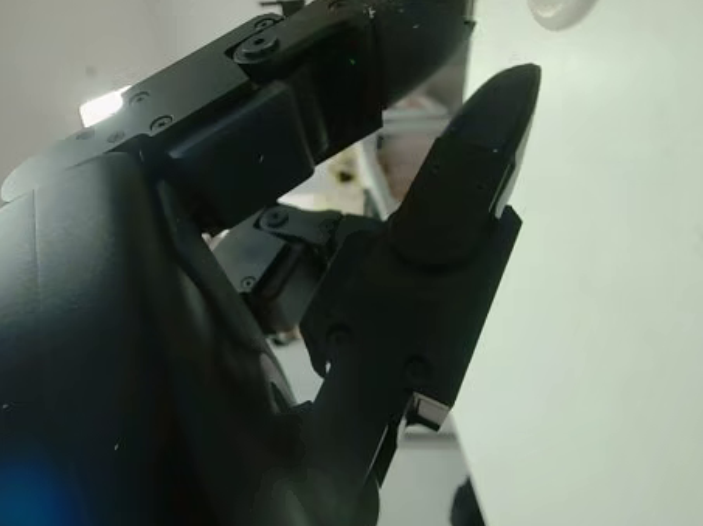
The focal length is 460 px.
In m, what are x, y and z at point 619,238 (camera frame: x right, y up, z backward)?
(0.179, 0.016, -0.331)

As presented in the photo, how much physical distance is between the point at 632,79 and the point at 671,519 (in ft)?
0.896

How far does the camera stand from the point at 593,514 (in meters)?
0.393

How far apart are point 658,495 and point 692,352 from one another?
10.6 centimetres

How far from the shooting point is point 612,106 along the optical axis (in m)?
0.328

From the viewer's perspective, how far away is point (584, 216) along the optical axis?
1.218 ft

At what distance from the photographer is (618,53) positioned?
0.317 meters

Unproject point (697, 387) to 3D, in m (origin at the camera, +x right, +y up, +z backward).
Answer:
(0.192, -0.069, -0.275)

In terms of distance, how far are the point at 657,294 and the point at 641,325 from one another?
0.026m

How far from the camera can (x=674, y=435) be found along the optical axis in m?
0.295

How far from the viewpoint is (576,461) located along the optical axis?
41.3cm

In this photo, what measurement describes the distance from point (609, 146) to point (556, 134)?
0.074 m

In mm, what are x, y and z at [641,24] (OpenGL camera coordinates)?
(170, 141, -294)

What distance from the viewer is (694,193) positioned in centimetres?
26.5

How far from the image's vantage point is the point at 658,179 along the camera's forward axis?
11.45 inches

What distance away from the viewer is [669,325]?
292 millimetres

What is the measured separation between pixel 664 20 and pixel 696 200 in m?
0.101
